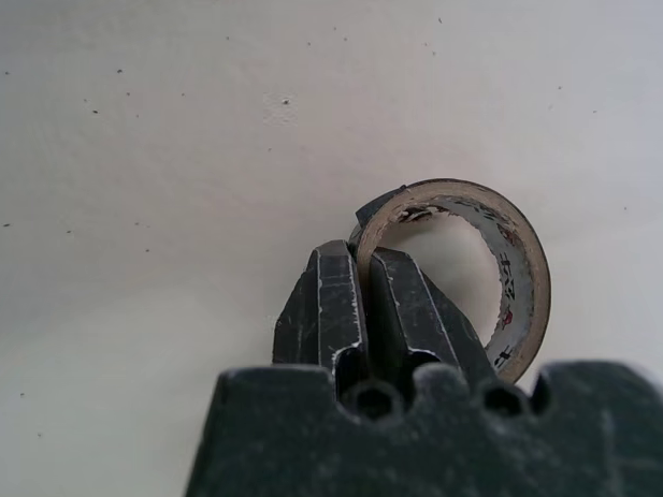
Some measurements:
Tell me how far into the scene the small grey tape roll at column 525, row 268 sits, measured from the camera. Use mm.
111 millimetres.
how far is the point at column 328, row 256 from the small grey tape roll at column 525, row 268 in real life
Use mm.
52 millimetres.
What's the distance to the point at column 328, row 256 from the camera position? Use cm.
10.5 centimetres.
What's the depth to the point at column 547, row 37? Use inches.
5.1 inches.
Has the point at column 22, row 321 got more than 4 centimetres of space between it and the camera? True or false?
True.
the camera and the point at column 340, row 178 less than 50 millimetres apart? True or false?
False.
